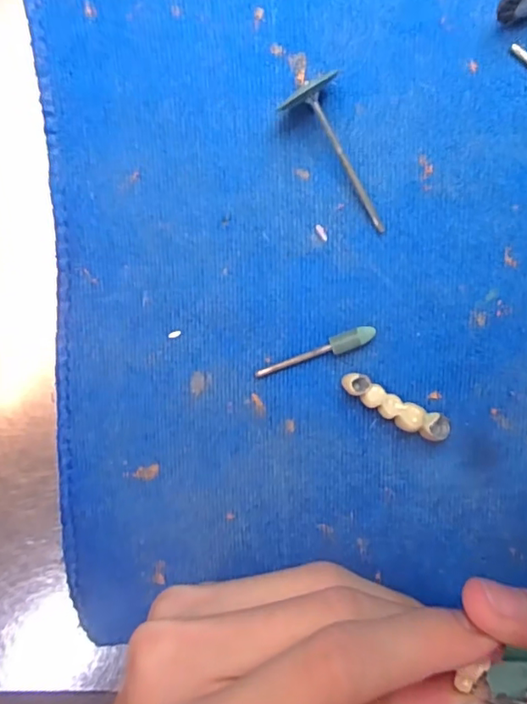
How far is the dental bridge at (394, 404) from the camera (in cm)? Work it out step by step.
Opposite edges: (340, 381), (448, 436)
Actual size ~ 3.9 cm
Apparent size = sqrt((448 - 340)**2 + (436 - 381)**2) = 121 px
Focal length ~ 540 px
Depth = focal length * actual size / apparent size = 540 * 3.9 / 121 = 17.4 cm
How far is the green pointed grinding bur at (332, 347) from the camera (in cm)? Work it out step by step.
Opposite edges: (254, 376), (376, 331)
Actual size ~ 4.2 cm
Apparent size = sqrt((376 - 254)**2 + (376 - 331)**2) = 130 px
Depth = focal length * actual size / apparent size = 540 * 4.2 / 130 = 17.4 cm
